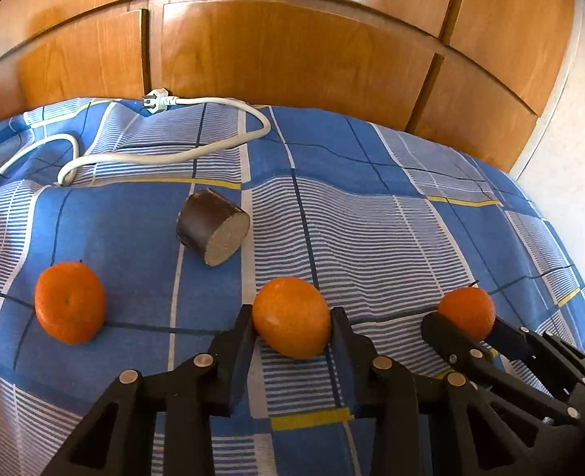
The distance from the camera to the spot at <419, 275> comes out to 6 inches.
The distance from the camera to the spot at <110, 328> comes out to 4 inches.
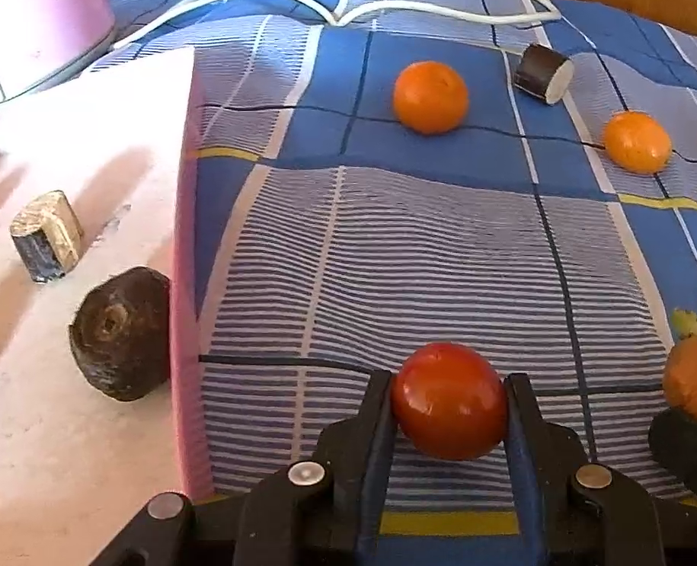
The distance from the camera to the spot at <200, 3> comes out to 14 inches.
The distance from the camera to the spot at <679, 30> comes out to 14 inches.
